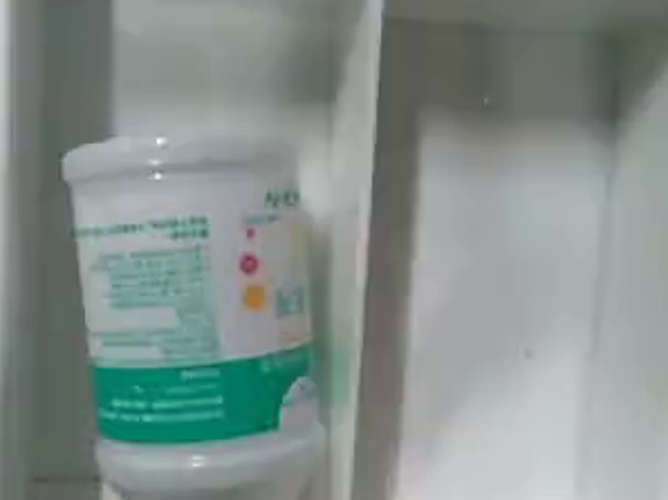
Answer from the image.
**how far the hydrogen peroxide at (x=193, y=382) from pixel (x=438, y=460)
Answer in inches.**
3.1

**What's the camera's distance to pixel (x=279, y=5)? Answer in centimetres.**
18.2

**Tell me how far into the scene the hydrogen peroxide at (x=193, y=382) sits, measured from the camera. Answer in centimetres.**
15.0

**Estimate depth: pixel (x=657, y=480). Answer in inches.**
7.0

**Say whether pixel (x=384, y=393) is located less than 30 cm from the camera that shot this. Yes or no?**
yes

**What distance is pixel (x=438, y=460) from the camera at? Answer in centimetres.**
20.4

